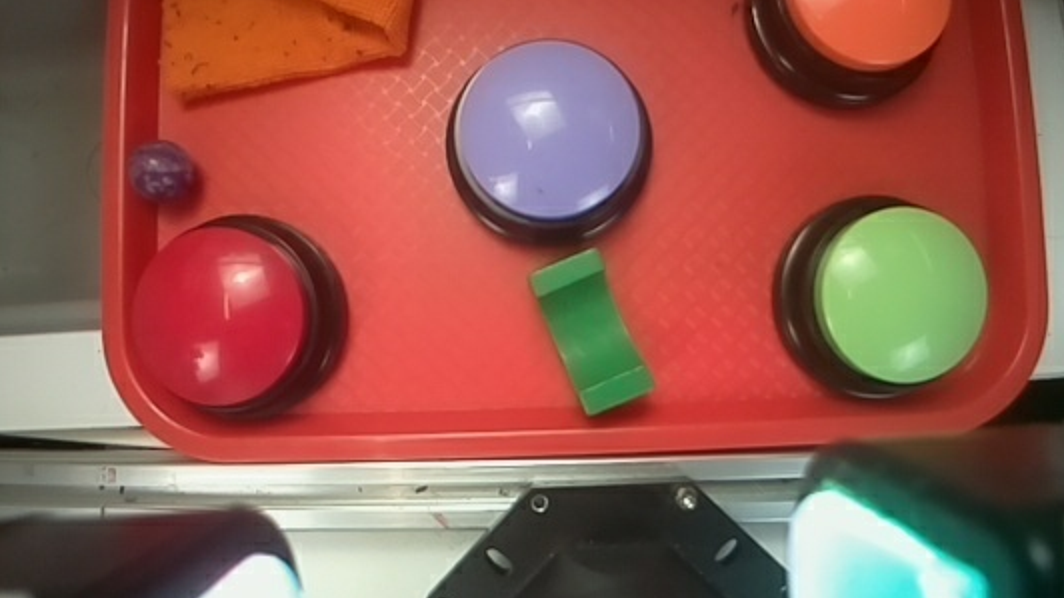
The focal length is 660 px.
the ball near (163,173) real width: 3 cm.
